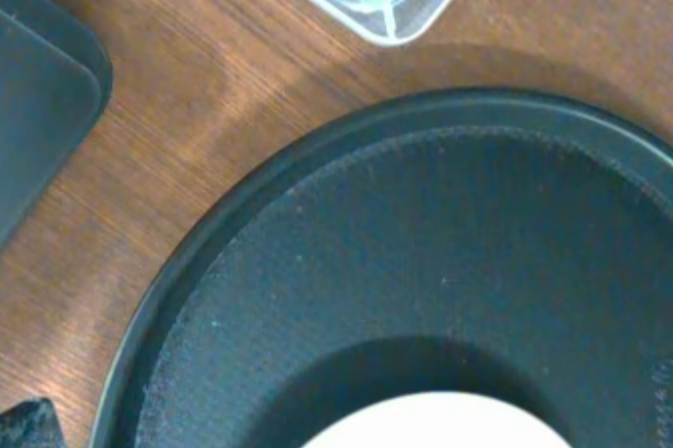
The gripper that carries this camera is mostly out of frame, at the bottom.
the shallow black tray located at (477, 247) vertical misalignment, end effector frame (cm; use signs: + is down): 8.9
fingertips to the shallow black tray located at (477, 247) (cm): 23.0
